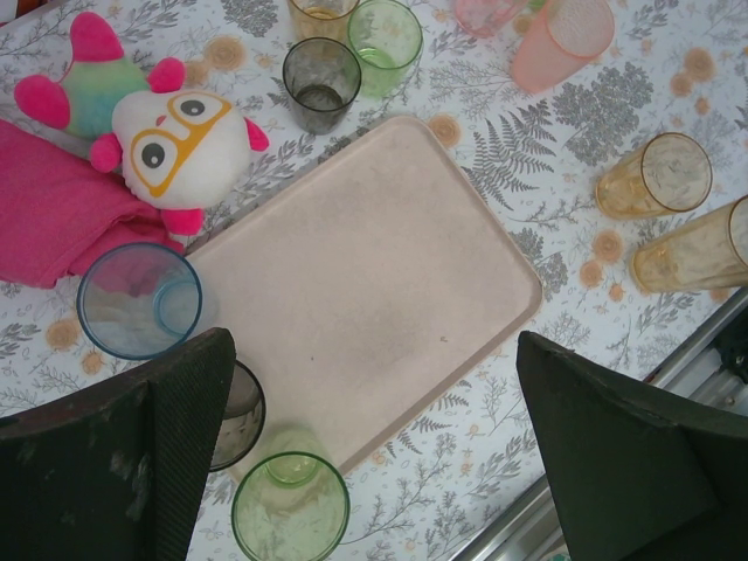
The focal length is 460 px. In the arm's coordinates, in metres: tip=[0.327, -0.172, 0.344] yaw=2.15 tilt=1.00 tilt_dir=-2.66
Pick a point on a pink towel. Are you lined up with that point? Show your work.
Pink towel: at (53, 222)
Where the gripper would land, going straight down: (327, 338)
Offset right in the image: about -0.235 m
Offset up in the image: about 0.094 m
Image right, in the arm's axes = (cos(yaw), sin(yaw)) = (cos(2.15), sin(2.15)) = (-0.547, 0.837)
Image up, in the arm's axes = (-sin(yaw), cos(yaw)) = (-0.837, -0.547)
Move = offset right * image right + offset up * image up = -0.235 * (-0.547, 0.837) + 0.094 * (-0.837, -0.547) = (0.050, -0.248) m
Goal = tip + move = (0.327, -0.172) + (0.050, -0.248) = (0.377, -0.420) m
Distance to move = sqrt(0.050^2 + (-0.248)^2) = 0.253 m
Lined up (within 0.02 m)? 0.253 >= 0.02, so no
